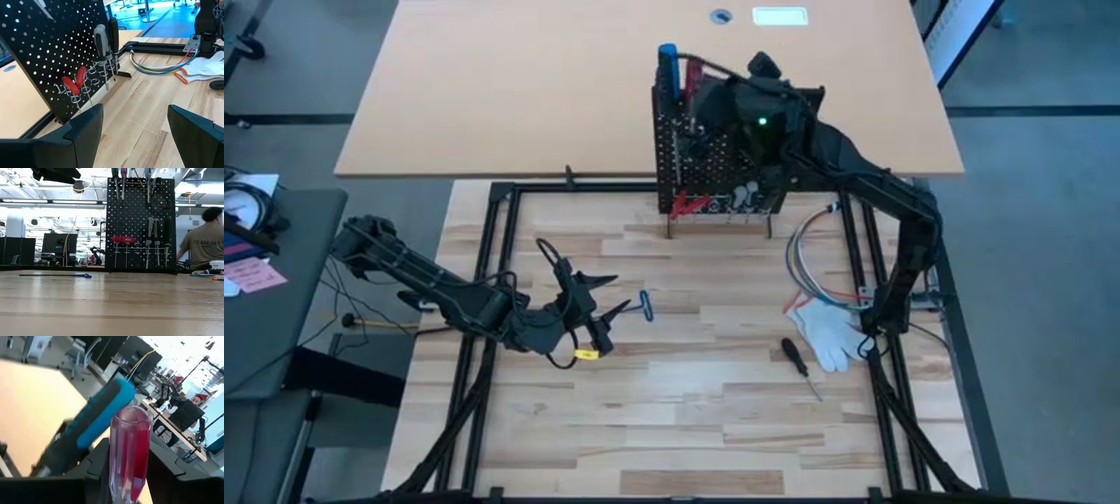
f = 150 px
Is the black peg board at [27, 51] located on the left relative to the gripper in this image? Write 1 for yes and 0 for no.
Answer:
1
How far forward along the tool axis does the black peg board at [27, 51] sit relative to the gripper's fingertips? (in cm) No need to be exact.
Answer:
22 cm.
